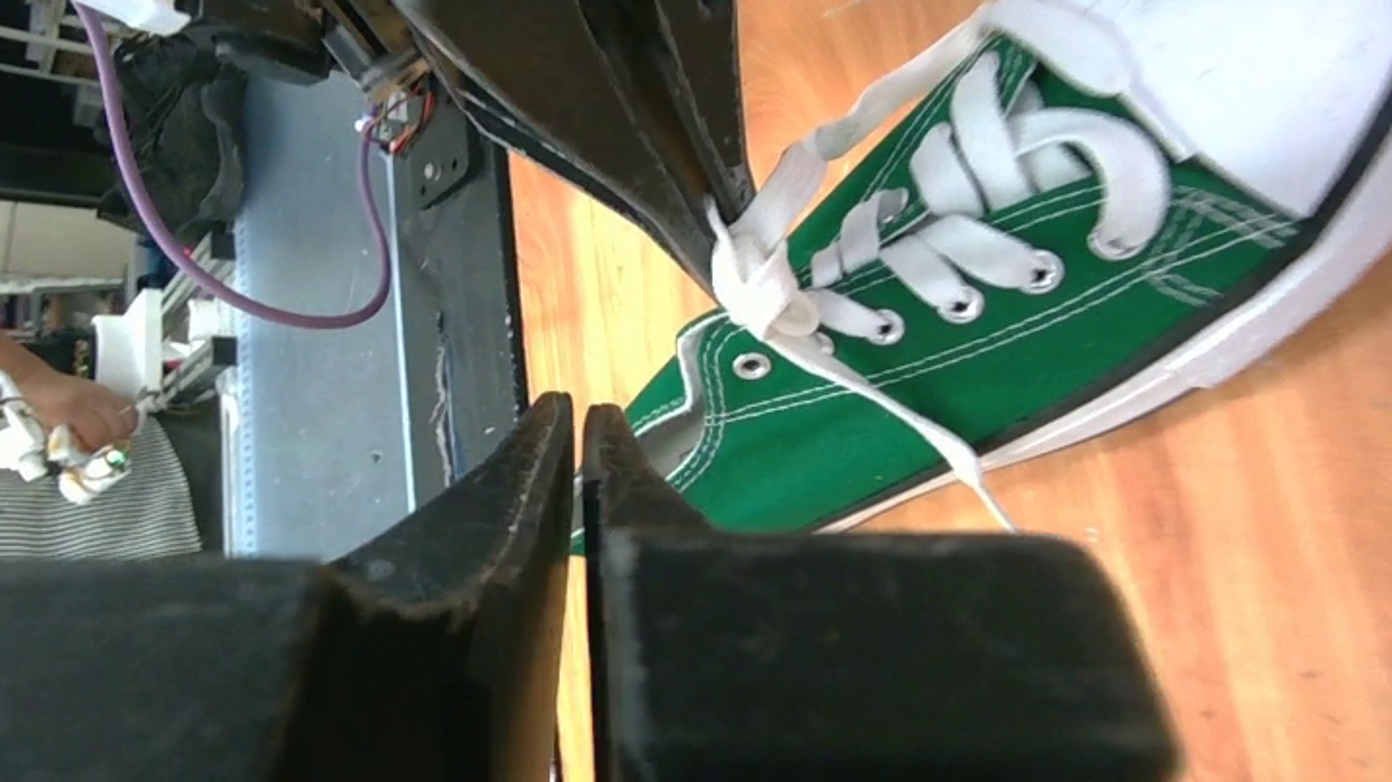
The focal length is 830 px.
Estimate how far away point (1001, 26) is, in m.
0.182
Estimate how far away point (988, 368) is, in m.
0.191
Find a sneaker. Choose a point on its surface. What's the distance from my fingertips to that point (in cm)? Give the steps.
Where the fingertips would meet: at (577, 413), depth ≈ 14.9 cm
Sneaker: at (1152, 171), depth ≈ 16.0 cm
Ahead = object depth - fingertip depth = 16.0 - 14.9 = 1.1 cm
Right of the fingertips ≈ 11.1 cm
Down from the fingertips ≈ -4.5 cm
Distance = √(ahead² + right² + down²) = √(1.1² + 11.1² + (-4.5)²) = 12.0 cm
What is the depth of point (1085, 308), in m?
0.176
